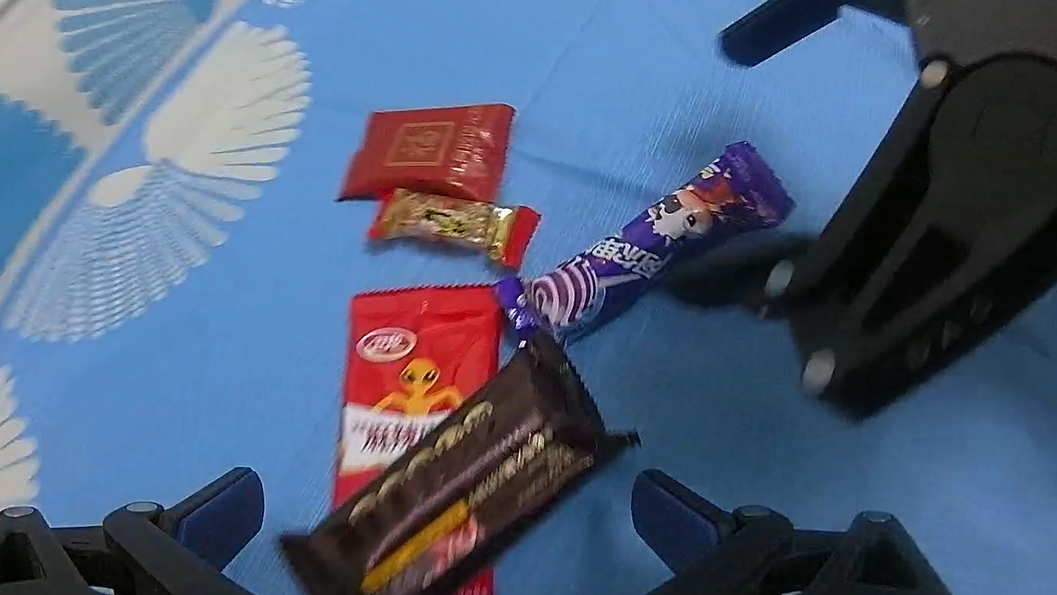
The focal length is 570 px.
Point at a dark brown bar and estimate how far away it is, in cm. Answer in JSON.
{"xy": [467, 484], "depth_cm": 16.5}
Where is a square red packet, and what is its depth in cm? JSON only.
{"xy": [430, 152], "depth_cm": 24.7}
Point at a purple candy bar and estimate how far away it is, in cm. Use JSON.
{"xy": [650, 243], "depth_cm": 18.4}
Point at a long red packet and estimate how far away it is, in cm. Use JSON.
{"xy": [417, 393], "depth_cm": 20.1}
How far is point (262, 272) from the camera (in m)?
0.254
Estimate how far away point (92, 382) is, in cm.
25.7
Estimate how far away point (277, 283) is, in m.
0.249
